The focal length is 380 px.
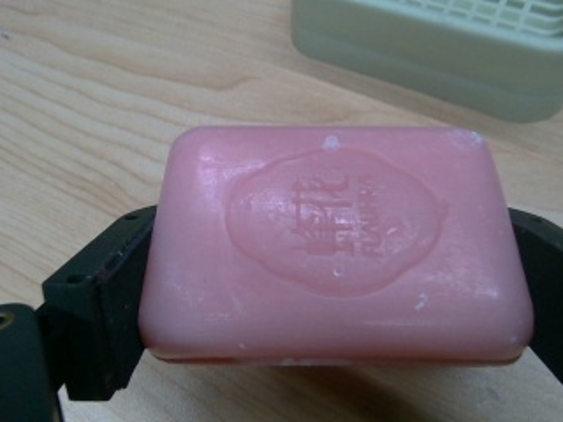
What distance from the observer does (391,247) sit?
2.82 inches

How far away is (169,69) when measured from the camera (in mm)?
180

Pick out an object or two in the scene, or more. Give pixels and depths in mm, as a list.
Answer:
- soap dish [460, 53]: 138 mm

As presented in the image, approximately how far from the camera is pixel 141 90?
0.175 meters

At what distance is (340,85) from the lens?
0.165 meters

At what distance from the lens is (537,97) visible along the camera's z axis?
13.9 centimetres

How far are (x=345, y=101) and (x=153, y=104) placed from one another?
84 mm

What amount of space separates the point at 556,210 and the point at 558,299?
7.5 cm

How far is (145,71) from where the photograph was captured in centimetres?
18.1

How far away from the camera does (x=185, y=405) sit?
111 millimetres

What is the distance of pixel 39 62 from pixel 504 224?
214 millimetres

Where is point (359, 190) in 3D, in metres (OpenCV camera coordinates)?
(0.016, -0.004, 0.077)

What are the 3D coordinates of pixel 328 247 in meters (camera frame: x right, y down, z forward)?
(0.009, 0.007, 0.072)

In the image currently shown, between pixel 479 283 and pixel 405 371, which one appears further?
pixel 405 371

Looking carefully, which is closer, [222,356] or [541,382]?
[222,356]

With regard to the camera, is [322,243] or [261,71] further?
[261,71]

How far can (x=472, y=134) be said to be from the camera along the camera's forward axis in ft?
0.275
